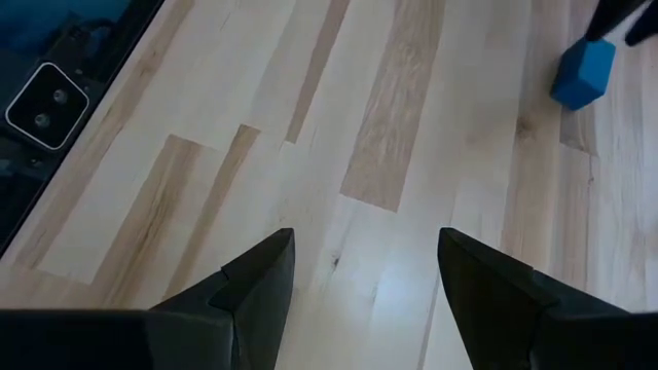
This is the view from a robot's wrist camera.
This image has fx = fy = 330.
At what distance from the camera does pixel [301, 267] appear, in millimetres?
From where the picture was taken, pixel [301, 267] is about 229mm away.
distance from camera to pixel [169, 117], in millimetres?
Relative to the camera, pixel [169, 117] sits at a depth of 243mm.
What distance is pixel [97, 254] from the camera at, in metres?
The camera sees pixel [97, 254] at a depth of 0.21m.
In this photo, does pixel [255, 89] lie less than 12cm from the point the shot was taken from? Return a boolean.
False
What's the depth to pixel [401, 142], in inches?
Pixel [401, 142] appears at a camera distance of 11in.
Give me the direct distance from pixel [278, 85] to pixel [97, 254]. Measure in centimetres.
A string stretched from pixel [278, 85] to pixel [97, 254] would measure 17cm.
